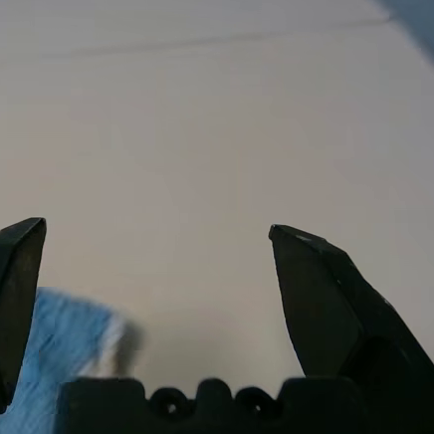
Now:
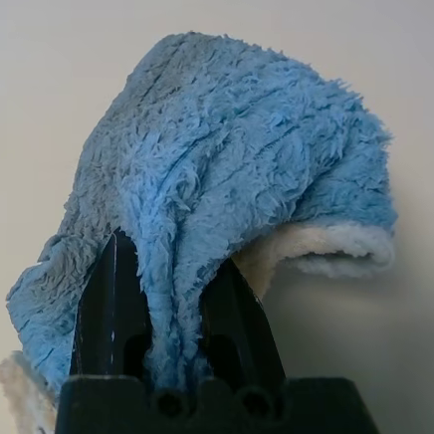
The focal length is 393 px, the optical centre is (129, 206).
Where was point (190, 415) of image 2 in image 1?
on the gripper
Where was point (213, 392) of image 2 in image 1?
on the gripper
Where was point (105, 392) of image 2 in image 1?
on the gripper
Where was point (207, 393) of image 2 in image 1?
on the gripper
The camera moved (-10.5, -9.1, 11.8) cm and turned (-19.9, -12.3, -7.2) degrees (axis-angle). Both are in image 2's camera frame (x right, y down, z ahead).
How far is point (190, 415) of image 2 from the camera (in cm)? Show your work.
In image 1: it moves with the camera, so can't triangulate
Depth by eye: about 5.9 cm
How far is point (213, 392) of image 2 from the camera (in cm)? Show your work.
In image 1: it moves with the camera, so can't triangulate
Depth by eye: about 6.0 cm
